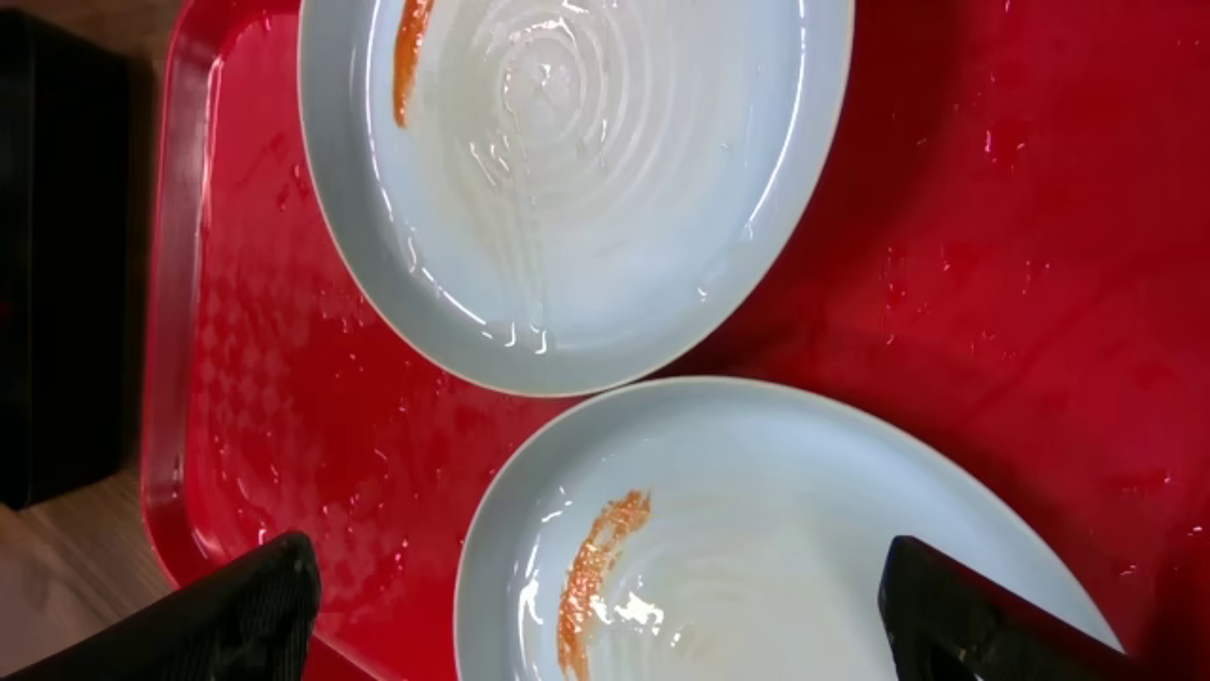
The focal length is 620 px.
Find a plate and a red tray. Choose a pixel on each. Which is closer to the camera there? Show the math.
Plate: pixel (753, 488), depth ≈ 17.4 cm
Red tray: pixel (980, 301), depth ≈ 14.7 cm
Depths: 14.7 < 17.4
Answer: red tray
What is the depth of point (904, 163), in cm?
15.3
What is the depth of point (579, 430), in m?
0.18
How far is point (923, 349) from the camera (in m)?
0.15
